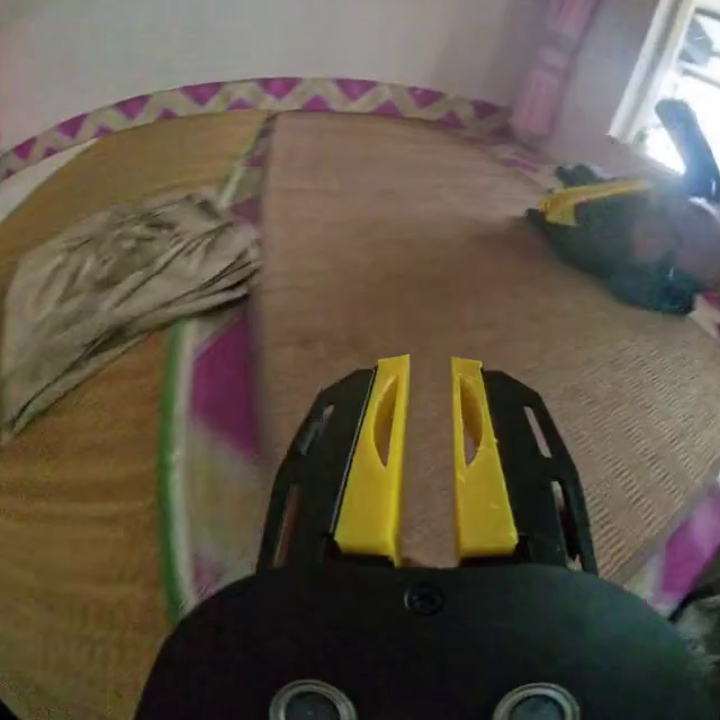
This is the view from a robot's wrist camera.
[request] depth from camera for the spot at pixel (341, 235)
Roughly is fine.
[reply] 22 inches
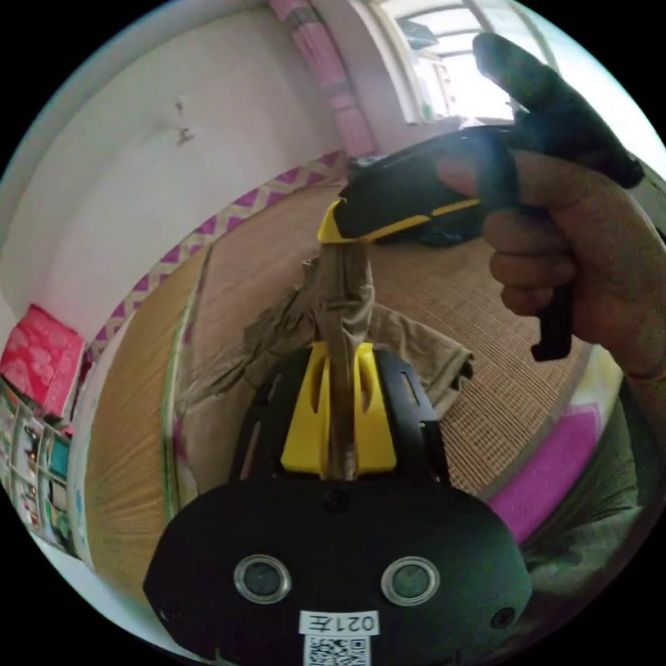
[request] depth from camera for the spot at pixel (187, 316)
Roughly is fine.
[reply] 30 inches
